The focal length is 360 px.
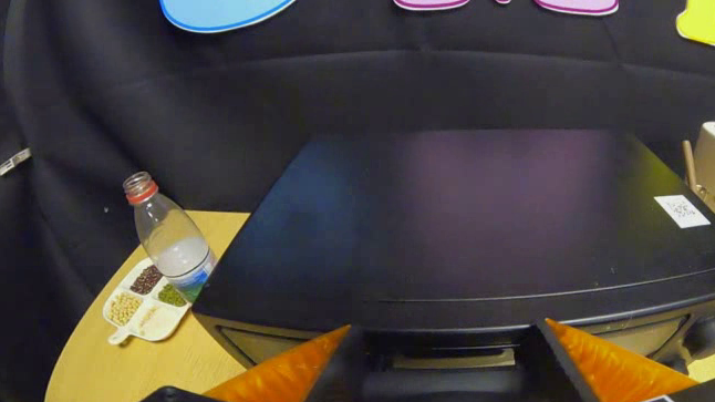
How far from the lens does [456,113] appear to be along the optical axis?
0.542 metres

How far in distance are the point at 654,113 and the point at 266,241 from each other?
690mm

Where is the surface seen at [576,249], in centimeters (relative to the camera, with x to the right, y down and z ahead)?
(11.4, 3.2, 16.6)

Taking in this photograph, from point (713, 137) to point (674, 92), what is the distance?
0.206 metres

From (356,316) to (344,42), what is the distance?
0.461m

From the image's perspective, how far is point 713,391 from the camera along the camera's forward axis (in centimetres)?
4.4

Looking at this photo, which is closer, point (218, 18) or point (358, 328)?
point (358, 328)

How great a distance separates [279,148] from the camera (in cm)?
60.8

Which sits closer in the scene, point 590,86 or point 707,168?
point 707,168

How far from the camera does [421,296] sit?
6.47 inches

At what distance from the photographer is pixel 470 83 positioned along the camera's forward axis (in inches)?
20.00

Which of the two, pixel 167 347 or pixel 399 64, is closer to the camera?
pixel 167 347

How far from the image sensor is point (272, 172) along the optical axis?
63.7 cm

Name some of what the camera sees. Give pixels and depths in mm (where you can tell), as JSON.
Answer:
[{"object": "black toaster oven", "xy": [485, 225], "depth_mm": 198}, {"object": "knob", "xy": [711, 333], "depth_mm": 118}, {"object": "plastic bottle", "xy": [171, 233], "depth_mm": 295}, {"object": "snack tray", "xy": [144, 306]}]

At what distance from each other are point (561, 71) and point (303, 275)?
52.8cm

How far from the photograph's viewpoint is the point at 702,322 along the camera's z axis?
0.124m

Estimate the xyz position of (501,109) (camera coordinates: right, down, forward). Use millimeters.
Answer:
(226, -170, 528)

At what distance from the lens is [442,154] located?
280 mm
